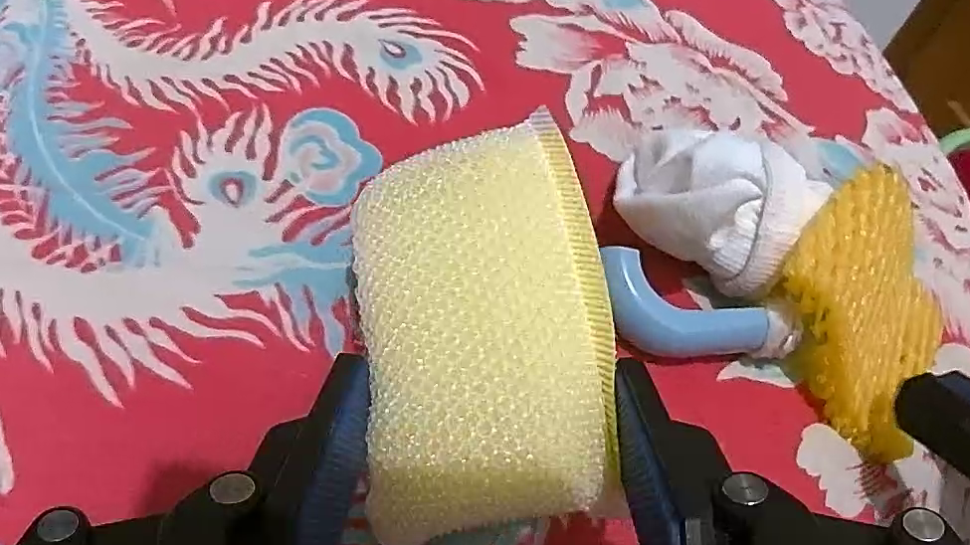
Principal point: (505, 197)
Determine the 3D coordinates of the pale yellow sponge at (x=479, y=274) in the camera frame, defined as x right, y down, z forward, and express them in cm.
-0.3, 1.3, 12.3
With axes x right, y down, z forward, give the vector in cm that goes from the camera to the blue curved handle.
4.1, 3.0, 15.9
